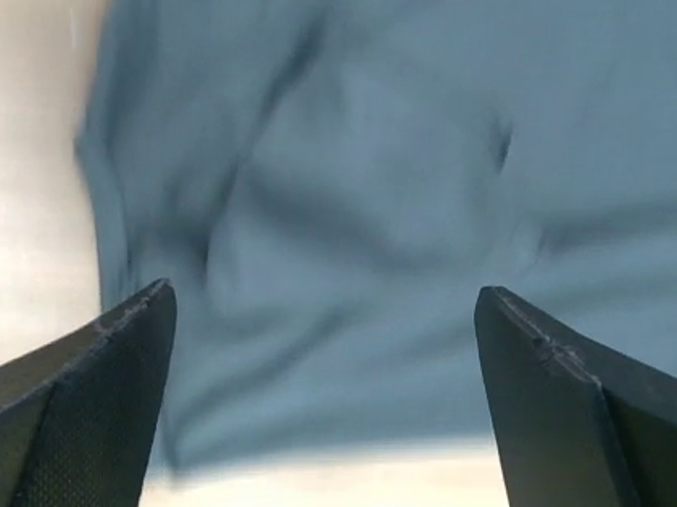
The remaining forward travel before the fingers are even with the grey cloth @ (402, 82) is 15.7 cm.
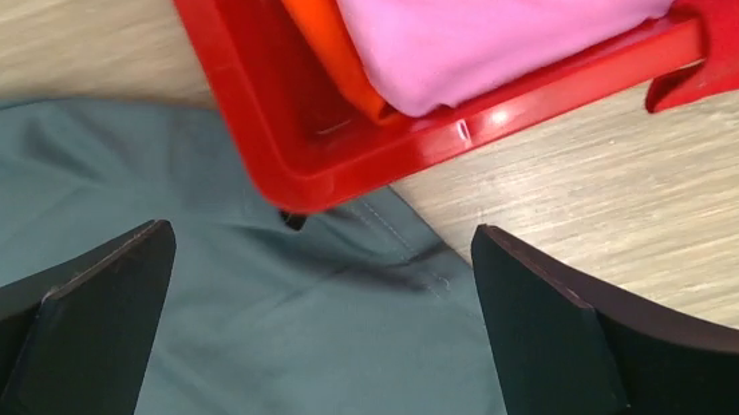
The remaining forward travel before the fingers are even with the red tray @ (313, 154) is 5.9 cm.
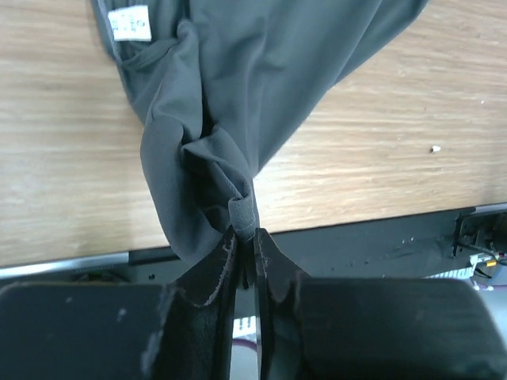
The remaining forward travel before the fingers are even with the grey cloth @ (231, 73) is 19.3 cm.
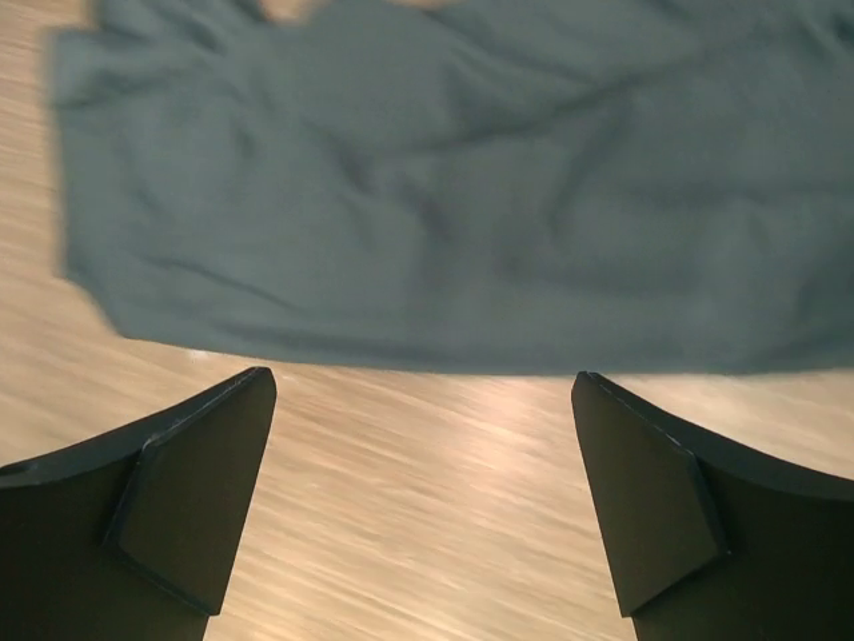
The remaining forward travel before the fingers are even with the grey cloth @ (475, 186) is 17.3 cm.
